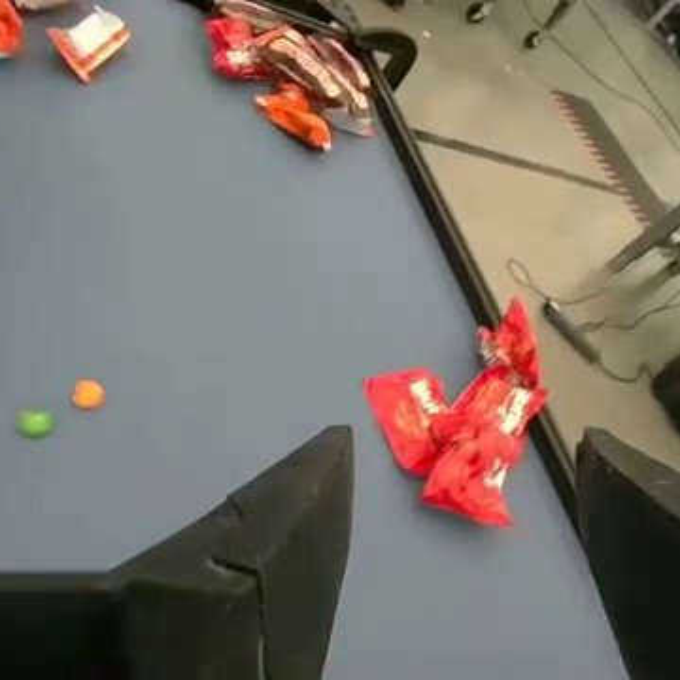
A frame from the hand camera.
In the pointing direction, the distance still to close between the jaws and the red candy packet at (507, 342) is 405 mm.
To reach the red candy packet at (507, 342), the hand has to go right.
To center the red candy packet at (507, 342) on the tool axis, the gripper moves 72 mm right and 132 mm down.
